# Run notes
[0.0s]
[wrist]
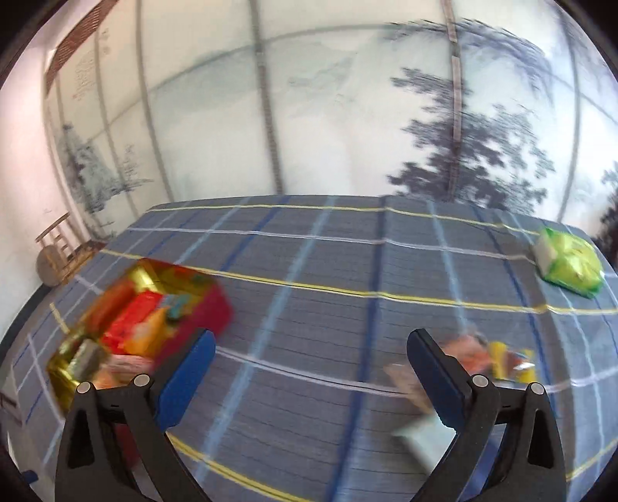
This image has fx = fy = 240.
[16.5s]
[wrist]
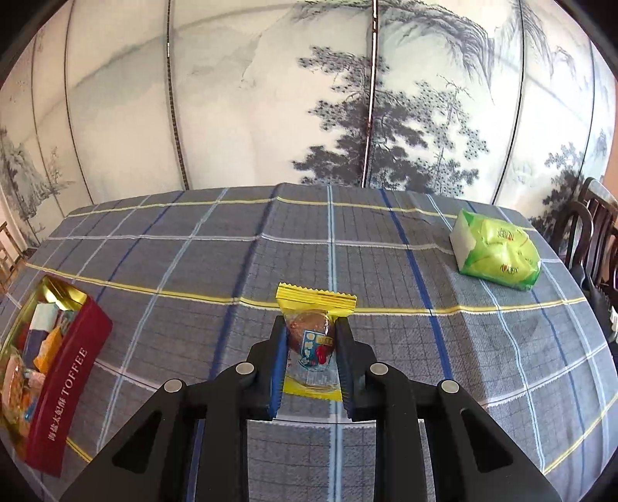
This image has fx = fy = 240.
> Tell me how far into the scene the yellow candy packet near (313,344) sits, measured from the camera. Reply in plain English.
4.3 in from the camera.
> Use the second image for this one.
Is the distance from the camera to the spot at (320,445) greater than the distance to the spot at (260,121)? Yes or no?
No.
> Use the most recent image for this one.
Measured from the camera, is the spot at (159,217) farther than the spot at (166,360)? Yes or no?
Yes.
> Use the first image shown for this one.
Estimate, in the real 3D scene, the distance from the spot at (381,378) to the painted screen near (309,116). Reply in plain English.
They're about 23.6 in apart.
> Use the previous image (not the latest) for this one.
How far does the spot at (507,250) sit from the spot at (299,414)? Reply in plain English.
Looks like 15.1 in.
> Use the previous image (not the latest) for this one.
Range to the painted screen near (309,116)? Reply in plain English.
Around 21.1 in.
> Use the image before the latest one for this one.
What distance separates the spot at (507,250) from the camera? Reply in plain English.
That's 11.4 in.
